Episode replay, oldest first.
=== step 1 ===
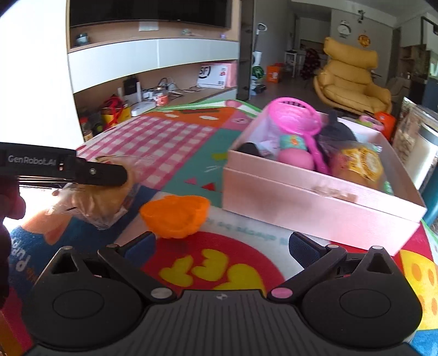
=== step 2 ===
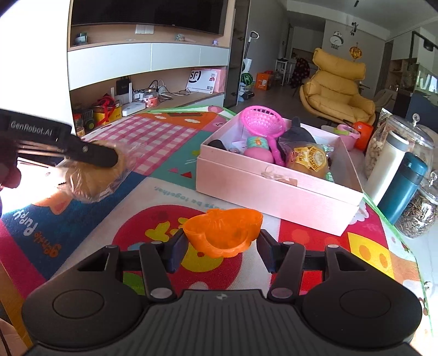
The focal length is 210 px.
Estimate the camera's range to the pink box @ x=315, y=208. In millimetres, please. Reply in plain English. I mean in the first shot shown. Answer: The picture puts the pink box @ x=315, y=208 at a depth of 160 millimeters.
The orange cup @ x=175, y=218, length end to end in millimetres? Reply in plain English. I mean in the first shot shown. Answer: Measured end to end, the orange cup @ x=175, y=218 is approximately 56 millimeters.
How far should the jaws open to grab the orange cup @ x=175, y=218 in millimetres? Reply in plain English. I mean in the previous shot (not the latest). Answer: The width across the orange cup @ x=175, y=218 works out to 37 millimeters.
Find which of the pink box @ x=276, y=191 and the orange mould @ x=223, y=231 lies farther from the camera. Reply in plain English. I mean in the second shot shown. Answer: Between the orange mould @ x=223, y=231 and the pink box @ x=276, y=191, the one that lies farther from the camera is the pink box.
